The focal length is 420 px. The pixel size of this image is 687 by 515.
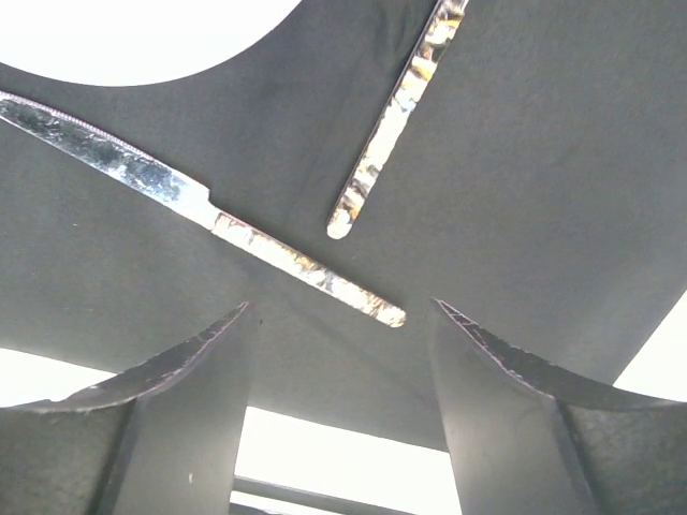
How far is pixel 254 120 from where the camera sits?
0.625ft

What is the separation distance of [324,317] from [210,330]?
0.124 meters

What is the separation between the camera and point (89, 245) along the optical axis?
20.5 cm

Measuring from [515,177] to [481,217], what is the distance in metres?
0.026

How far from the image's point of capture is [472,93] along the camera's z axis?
19.5 cm

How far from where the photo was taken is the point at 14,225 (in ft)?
0.649

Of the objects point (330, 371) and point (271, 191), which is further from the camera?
point (330, 371)

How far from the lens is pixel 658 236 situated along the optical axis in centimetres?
23.6

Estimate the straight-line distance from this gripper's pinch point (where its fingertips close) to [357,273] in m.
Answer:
0.078

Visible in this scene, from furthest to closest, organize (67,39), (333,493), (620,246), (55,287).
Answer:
(333,493), (620,246), (55,287), (67,39)

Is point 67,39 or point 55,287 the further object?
point 55,287

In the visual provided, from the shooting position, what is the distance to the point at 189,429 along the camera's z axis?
0.086m

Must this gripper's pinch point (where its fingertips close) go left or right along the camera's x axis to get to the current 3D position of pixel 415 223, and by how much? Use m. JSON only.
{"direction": "right", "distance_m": 0.038}

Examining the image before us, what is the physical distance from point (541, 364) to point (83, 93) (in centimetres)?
20.3

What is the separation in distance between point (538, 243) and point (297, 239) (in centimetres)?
13.2

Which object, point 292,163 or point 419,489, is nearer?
point 292,163

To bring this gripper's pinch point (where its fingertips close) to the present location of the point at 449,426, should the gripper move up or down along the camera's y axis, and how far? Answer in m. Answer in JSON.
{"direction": "down", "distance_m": 0.030}

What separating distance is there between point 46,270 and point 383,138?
179mm

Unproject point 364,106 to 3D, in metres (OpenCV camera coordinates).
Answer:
(0.009, -0.072, 0.193)

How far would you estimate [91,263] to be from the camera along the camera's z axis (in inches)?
8.22

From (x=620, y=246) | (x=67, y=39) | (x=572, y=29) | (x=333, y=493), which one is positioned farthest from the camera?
(x=333, y=493)

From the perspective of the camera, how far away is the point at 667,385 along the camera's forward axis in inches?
11.21

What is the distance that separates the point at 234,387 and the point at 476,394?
66mm

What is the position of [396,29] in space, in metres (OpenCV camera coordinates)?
(0.022, -0.102, 0.181)

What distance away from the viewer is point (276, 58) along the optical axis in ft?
0.594

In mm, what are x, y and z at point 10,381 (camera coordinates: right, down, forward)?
(-188, 66, 233)

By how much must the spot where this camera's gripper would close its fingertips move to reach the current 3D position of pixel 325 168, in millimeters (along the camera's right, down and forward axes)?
(-8, -63, 53)
